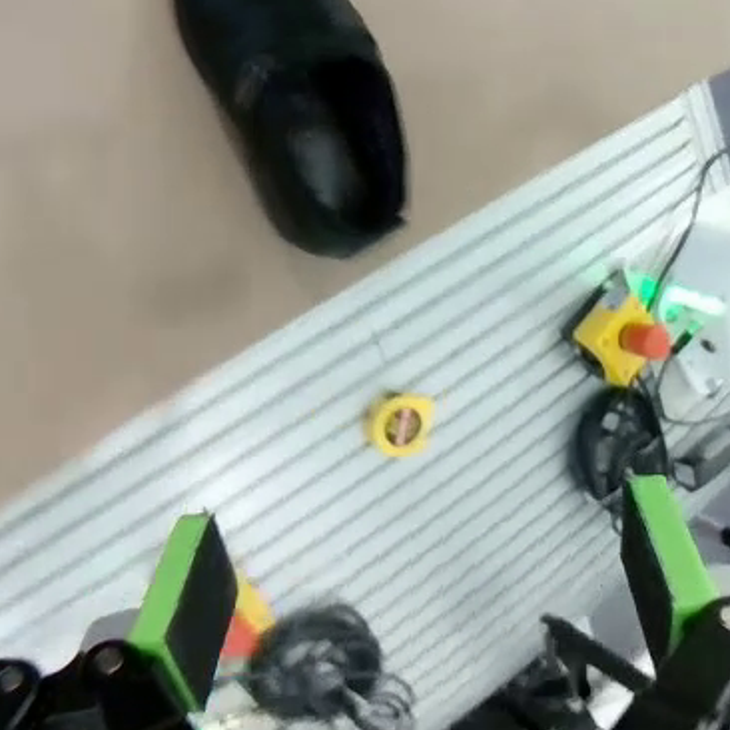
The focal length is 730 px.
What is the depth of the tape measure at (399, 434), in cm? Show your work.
Actual size ≈ 6.2 cm
Edges: (399, 393), (399, 457)
Apparent size = 457 − 393 = 64 px
Distance = focal length × actual size ÷ apparent size = 730 × 6.2 ÷ 64 = 70.7 cm
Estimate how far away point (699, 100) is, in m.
0.844
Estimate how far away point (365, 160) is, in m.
0.412
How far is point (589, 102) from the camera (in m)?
0.579
